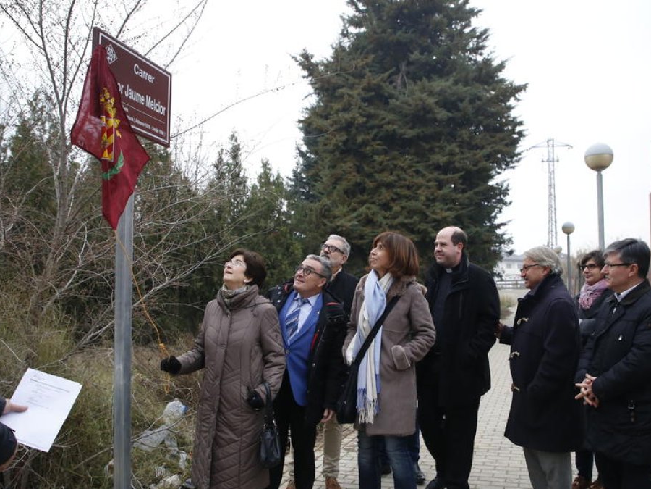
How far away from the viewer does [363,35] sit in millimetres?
19771

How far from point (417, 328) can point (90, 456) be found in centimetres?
248

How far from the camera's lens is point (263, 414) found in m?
4.06

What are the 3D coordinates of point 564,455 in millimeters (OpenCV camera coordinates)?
(1550, 1365, 3791)

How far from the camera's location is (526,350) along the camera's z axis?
394 centimetres

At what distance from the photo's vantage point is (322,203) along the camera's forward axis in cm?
1796

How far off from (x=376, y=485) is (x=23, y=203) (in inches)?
137

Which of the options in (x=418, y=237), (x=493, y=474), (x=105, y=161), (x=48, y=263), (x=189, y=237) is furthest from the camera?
(x=418, y=237)

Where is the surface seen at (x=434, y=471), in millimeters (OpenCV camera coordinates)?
(1037, 2159, 5629)

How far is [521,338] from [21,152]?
4.11 metres

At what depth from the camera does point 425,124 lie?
1855 centimetres

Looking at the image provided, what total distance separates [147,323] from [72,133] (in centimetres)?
405

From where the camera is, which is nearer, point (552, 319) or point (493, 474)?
point (552, 319)

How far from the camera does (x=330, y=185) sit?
18427 millimetres

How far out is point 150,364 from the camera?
20.8 feet

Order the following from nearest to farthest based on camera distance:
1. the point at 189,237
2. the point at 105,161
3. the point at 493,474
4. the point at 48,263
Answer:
1. the point at 105,161
2. the point at 48,263
3. the point at 493,474
4. the point at 189,237

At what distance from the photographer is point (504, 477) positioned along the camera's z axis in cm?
548

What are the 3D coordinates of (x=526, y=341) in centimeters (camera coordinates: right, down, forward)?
(136, 65, 395)

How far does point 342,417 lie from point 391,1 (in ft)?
59.4

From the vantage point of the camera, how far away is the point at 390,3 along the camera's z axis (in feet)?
63.7

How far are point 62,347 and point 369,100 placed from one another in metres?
15.6

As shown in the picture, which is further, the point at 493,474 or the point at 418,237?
the point at 418,237

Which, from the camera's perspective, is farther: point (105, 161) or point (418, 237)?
point (418, 237)
